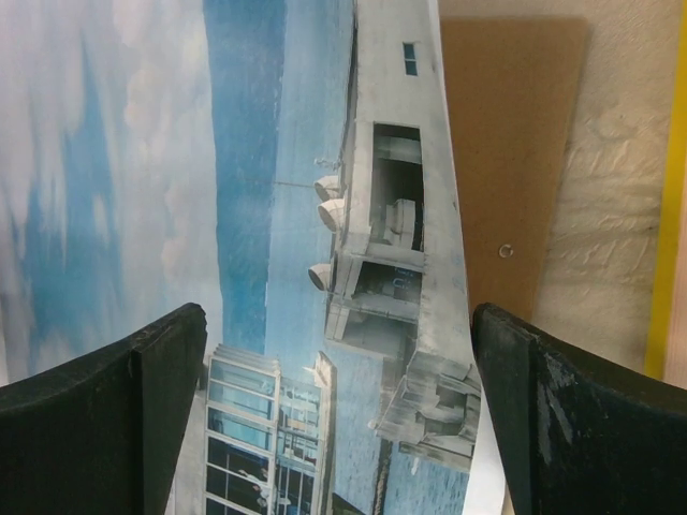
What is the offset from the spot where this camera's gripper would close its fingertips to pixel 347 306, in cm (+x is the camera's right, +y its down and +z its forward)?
(0.3, 0.2, 3.7)

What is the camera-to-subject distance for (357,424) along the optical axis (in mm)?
194

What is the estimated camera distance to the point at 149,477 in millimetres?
106

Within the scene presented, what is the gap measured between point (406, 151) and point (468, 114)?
0.026 m

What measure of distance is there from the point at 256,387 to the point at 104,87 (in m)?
0.157

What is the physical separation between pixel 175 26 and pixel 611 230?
0.619 ft

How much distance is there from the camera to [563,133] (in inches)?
5.97

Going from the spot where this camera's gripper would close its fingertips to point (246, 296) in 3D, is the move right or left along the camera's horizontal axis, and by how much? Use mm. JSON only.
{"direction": "left", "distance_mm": 41}

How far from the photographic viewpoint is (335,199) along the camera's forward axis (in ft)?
0.591

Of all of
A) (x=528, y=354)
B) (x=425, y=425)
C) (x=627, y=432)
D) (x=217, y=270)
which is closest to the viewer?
(x=627, y=432)

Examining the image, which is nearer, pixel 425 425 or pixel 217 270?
pixel 425 425

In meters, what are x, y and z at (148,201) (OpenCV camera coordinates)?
(-0.091, -0.026, 0.219)

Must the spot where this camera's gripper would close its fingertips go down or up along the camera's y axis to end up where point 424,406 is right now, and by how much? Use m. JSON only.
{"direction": "down", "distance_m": 0.040}

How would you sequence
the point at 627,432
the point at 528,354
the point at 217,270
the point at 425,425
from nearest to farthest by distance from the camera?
the point at 627,432 → the point at 528,354 → the point at 425,425 → the point at 217,270

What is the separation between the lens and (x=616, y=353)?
157 millimetres

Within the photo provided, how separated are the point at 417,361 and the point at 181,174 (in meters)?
0.130

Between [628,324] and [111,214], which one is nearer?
[628,324]

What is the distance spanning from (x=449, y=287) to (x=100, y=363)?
110 millimetres

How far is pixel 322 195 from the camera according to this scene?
7.21 inches

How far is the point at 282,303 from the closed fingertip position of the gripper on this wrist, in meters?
0.056

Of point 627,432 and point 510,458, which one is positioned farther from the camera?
point 510,458

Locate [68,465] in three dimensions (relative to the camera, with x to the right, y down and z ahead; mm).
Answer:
(-45, 34, 75)

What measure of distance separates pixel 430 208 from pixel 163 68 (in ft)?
0.444

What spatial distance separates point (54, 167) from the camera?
0.785 ft

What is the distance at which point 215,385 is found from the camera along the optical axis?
0.221m

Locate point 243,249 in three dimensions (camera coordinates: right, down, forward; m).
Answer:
(-0.044, -0.003, 0.203)

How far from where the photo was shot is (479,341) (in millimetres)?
143
